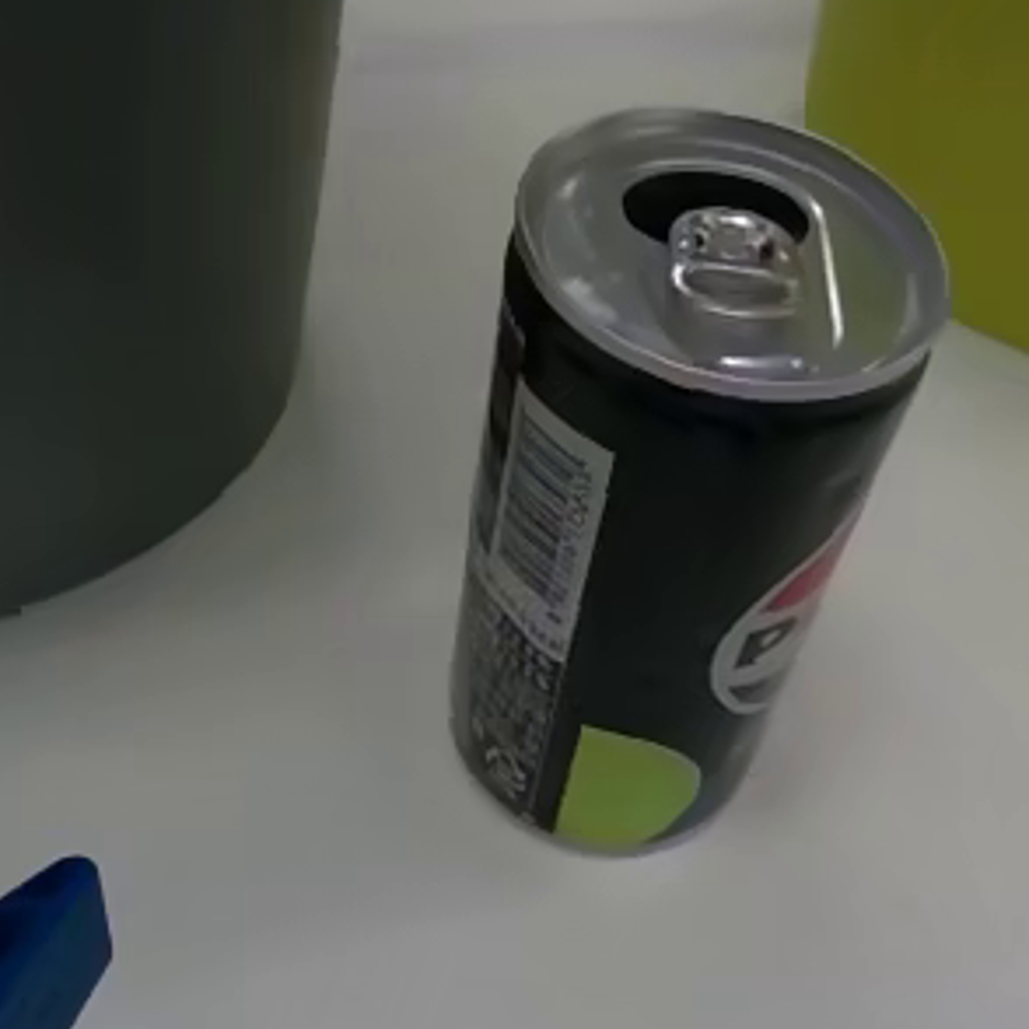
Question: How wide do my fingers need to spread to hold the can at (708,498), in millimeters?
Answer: 49 millimeters

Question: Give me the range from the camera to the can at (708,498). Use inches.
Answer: 6.1 inches

